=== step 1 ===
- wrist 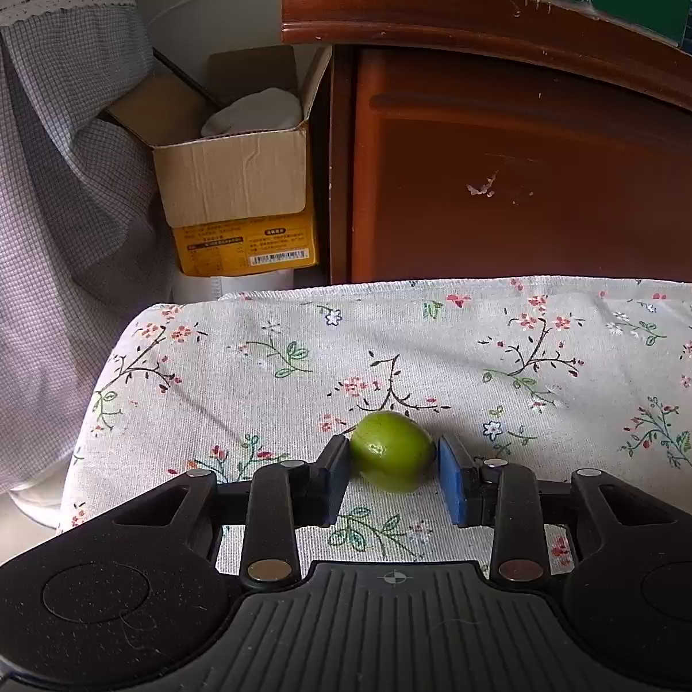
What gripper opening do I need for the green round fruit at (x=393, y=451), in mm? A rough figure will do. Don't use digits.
Thirty-one millimetres
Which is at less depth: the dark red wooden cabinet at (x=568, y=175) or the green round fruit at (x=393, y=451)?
The green round fruit
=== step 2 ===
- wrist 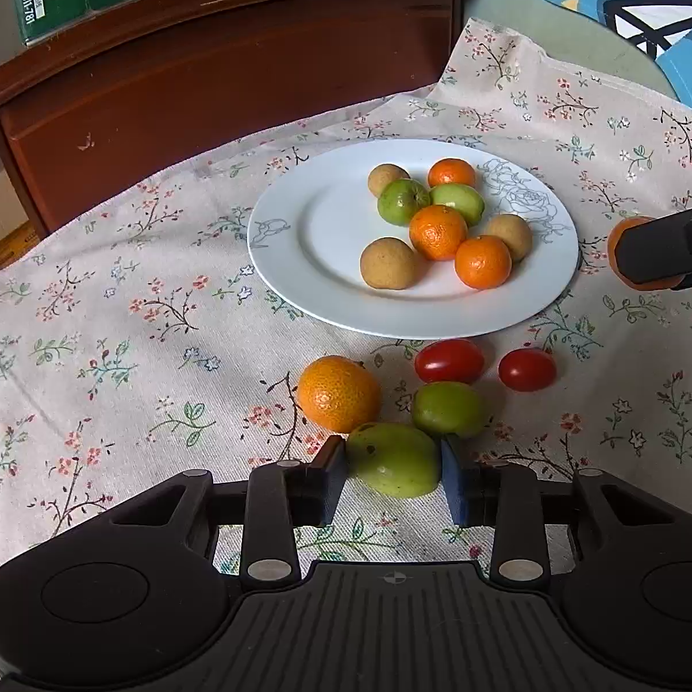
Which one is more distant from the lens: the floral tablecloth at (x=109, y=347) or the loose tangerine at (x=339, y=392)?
The floral tablecloth
